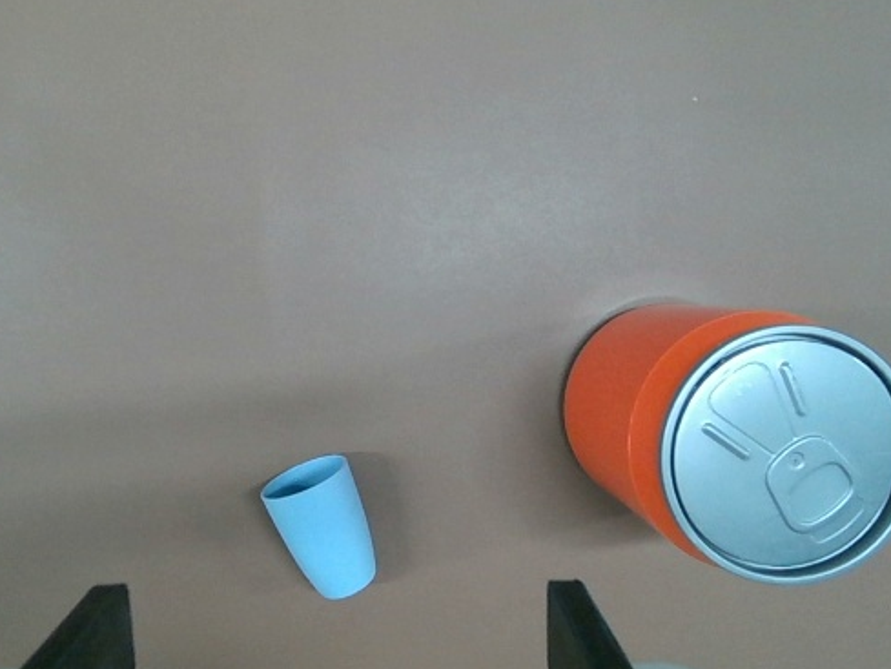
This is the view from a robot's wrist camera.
Prompt: how far do the fingers have to go forward to get to the cup seen at (312, 502)
A: 0.24 m
B: 0.41 m
Response: B

Prompt: how far from the orange can seen at (753, 432) are the gripper tips right now
A: 0.15 m
B: 0.24 m
C: 0.10 m
D: 0.37 m
Response: D

Prompt: to reach the cup seen at (312, 502) do the jaws go right?
A: No
B: Yes
Response: A

